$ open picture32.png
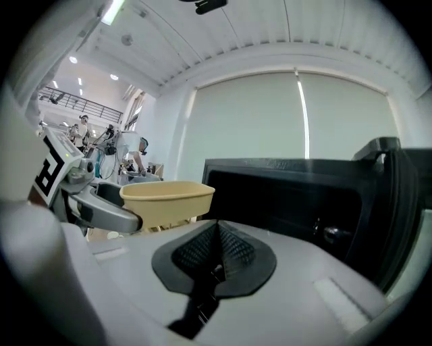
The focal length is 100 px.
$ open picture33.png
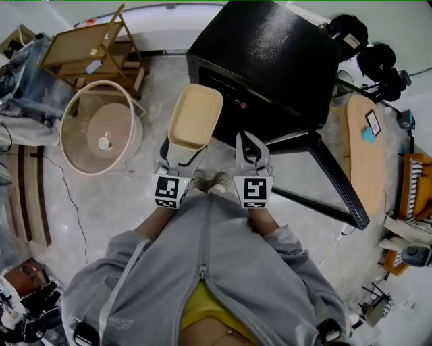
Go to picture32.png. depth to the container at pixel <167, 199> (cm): 13.0
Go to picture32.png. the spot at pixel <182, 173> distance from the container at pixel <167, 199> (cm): 155.7
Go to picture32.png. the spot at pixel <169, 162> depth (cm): 152.9
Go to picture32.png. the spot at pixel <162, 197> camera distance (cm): 12.6
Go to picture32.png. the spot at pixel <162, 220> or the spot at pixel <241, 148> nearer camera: spot at pixel <162, 220>
